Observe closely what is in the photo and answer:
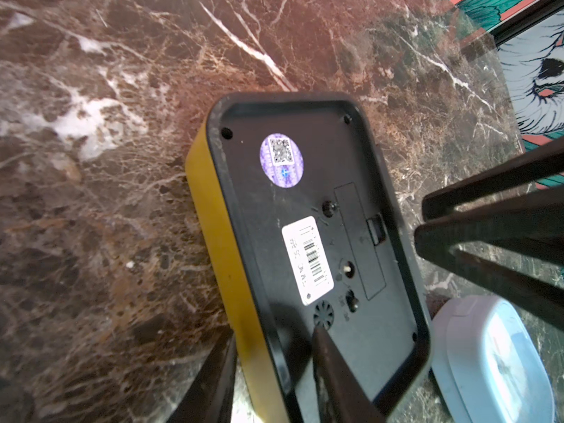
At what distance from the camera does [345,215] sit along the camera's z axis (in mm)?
123

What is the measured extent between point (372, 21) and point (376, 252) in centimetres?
24.0

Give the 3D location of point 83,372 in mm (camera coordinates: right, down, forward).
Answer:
(-73, 55, 85)

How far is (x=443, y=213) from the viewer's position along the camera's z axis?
13.2 cm

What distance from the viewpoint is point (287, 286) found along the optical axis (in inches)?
3.83

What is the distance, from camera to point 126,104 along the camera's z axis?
106 millimetres

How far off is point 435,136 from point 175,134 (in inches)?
11.32

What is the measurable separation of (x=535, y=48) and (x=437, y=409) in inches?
28.27

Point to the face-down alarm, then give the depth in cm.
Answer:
[324,154], 12.2 cm

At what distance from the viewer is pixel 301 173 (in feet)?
0.365

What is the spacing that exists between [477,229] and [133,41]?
17.3cm

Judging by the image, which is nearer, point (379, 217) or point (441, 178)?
point (379, 217)

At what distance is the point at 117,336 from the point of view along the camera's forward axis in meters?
0.092

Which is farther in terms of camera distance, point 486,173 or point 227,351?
point 486,173

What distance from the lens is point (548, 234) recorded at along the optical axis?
0.271ft

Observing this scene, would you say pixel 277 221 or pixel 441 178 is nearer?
pixel 277 221

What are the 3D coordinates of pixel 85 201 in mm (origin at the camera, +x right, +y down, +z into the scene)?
(-80, -4, 93)

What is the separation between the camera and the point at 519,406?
0.634ft
